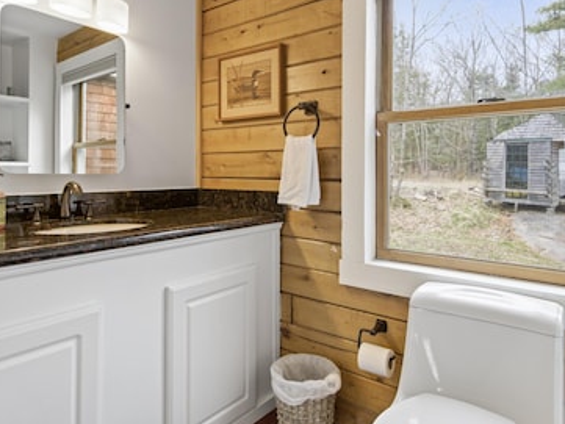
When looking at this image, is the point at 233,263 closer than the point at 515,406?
No

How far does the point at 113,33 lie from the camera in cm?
182

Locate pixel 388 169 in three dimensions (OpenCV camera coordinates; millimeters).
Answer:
(436, -181, 1741)

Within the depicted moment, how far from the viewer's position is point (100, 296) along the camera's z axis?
127 centimetres

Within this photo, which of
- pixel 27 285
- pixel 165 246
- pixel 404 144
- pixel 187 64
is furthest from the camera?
pixel 187 64

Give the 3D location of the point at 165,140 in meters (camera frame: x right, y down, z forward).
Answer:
(-0.61, -0.38, 2.12)

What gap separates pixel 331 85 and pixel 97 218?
117 cm

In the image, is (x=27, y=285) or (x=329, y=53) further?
(x=329, y=53)

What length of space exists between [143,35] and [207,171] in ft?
2.49

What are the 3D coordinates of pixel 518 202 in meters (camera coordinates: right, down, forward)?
(0.81, -0.04, 1.48)

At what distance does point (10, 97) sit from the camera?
1.52 m

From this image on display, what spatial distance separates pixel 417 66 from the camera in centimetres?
167

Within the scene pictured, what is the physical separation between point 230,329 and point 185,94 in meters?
1.24

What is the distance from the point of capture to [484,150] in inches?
60.4

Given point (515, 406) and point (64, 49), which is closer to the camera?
point (515, 406)

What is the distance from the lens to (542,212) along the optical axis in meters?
1.44

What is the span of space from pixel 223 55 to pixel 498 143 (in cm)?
137

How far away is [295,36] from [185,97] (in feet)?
2.29

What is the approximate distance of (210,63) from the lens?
2.19m

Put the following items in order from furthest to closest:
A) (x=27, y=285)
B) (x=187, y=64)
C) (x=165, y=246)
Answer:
(x=187, y=64) > (x=165, y=246) > (x=27, y=285)

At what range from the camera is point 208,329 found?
1.63 metres

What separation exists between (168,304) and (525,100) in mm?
1396

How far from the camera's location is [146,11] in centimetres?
195
